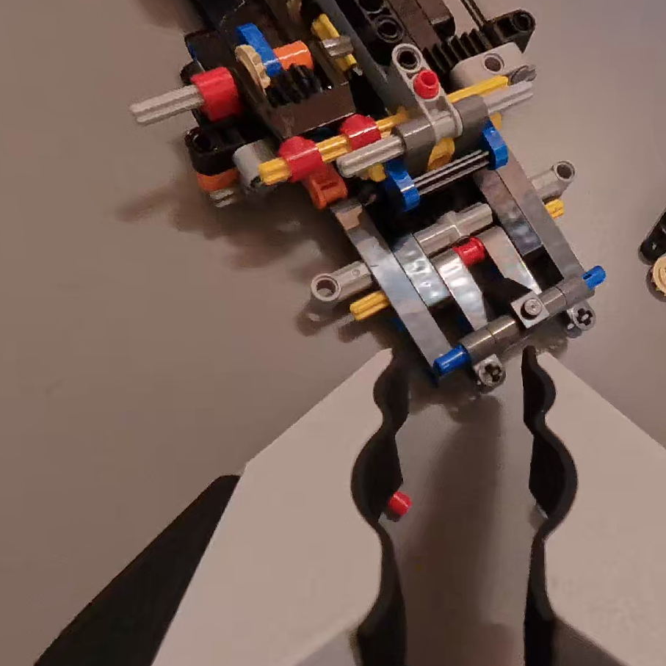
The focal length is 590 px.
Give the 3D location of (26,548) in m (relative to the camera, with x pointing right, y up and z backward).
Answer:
(-0.067, -0.051, -0.149)

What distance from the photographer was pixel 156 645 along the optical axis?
69 millimetres

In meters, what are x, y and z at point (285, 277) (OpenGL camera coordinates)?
(-0.010, 0.013, -0.169)

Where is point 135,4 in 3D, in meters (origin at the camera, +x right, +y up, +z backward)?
(-0.048, 0.085, -0.190)

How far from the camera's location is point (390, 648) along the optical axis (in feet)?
0.232

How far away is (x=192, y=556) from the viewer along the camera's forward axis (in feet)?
0.267

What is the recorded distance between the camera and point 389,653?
7.1cm

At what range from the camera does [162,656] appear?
0.222 feet

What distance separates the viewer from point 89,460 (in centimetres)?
15.5

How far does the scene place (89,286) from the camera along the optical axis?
0.167m

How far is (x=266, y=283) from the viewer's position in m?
0.169

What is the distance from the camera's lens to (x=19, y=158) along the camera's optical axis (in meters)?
0.176
